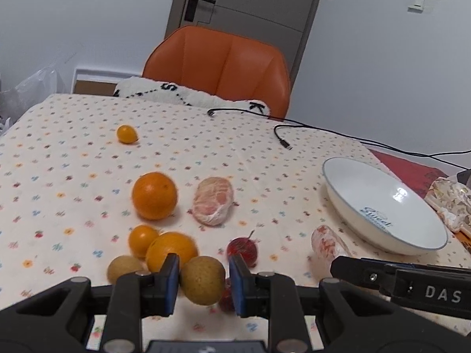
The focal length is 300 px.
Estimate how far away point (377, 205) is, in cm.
38.7
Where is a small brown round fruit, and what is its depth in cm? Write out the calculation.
Pixel: (203, 272)
Opposite edges: (202, 256), (202, 305)
Span in the image = 305 - 256 = 49 px
Physical span ≈ 2.5 cm
Distance = focal length * physical span / span in the image = 300 * 2.5 / 49 = 15.3 cm
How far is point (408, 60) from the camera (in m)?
0.941
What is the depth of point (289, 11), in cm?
155.7
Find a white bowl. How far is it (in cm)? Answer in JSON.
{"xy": [380, 207], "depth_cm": 38.2}
